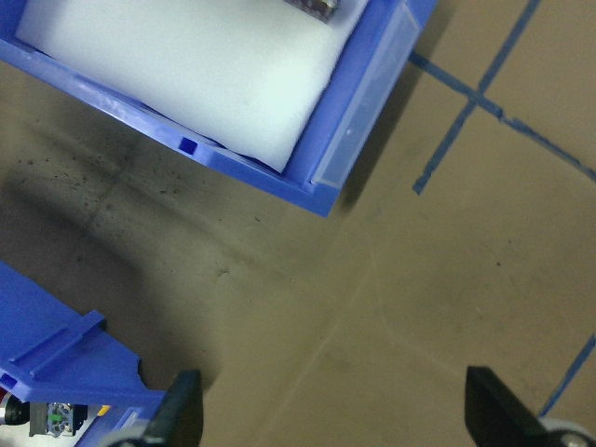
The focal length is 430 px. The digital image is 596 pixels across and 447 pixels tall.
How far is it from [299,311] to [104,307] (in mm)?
184

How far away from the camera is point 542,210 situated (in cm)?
39.9

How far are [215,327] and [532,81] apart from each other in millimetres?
366

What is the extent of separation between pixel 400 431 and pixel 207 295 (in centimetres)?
23.6

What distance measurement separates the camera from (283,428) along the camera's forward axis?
0.427 metres

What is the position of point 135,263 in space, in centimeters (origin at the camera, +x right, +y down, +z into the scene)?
(-15.5, 3.8, 40.1)

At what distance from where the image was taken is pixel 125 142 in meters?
0.387

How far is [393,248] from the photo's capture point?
0.404 metres

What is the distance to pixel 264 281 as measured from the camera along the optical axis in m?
0.406

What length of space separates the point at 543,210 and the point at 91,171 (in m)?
0.416

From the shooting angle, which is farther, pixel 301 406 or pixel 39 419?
pixel 301 406

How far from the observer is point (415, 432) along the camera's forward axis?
1.411ft

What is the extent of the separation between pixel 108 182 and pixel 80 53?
0.363ft

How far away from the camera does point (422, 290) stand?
41.1 centimetres

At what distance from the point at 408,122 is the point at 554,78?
0.441ft

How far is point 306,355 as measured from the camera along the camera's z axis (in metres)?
0.417

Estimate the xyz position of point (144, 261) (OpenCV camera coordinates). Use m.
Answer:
(-0.146, 0.036, 0.401)

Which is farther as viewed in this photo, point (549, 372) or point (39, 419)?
point (549, 372)

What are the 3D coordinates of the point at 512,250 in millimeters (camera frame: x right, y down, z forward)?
(199, 26, 406)

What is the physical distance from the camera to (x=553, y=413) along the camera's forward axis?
424 millimetres
